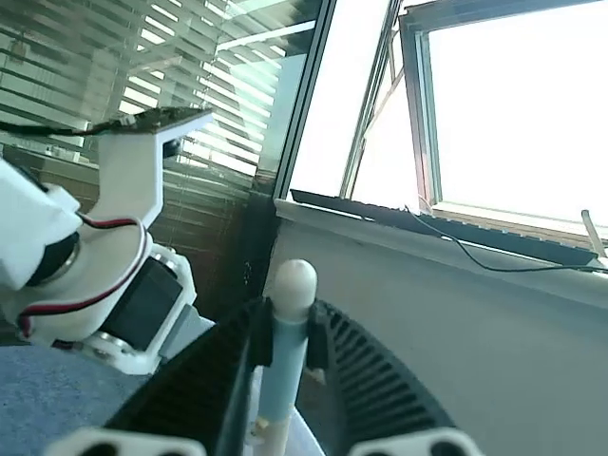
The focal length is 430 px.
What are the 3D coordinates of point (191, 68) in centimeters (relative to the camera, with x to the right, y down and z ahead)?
(-21.4, -27.6, 74.3)

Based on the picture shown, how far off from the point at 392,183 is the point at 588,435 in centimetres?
75.0

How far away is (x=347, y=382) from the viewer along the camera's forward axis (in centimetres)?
9.3

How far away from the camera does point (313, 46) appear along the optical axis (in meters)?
0.866

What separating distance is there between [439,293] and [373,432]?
0.507 m

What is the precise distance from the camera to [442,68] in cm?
103.8

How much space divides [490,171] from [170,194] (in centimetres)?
70.1

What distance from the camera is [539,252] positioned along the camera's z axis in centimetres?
46.4

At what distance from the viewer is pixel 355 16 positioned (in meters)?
0.935

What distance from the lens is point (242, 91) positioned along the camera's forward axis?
81.0 centimetres

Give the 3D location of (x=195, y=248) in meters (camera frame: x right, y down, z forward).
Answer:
(-0.223, 0.037, 0.795)

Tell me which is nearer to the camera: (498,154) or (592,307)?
(592,307)

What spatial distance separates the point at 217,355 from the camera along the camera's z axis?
10.1cm

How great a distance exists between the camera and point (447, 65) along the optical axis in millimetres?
1025

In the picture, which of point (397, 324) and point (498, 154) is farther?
point (498, 154)

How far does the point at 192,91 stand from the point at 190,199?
0.190 metres

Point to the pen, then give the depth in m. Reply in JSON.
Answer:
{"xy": [293, 283], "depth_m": 0.128}

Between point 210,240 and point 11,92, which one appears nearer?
point 11,92
